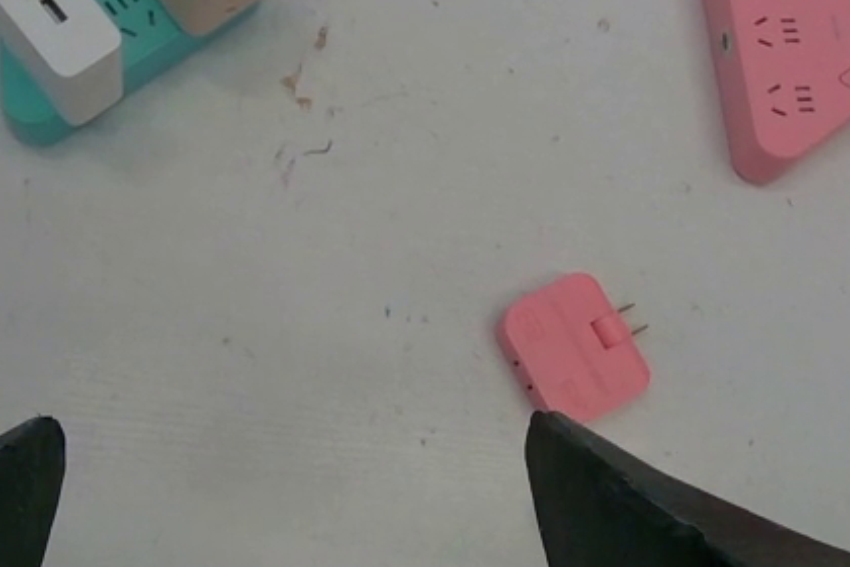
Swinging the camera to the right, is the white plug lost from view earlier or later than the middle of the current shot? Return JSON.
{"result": "earlier"}
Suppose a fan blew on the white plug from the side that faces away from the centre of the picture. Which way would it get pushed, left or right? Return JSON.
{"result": "right"}
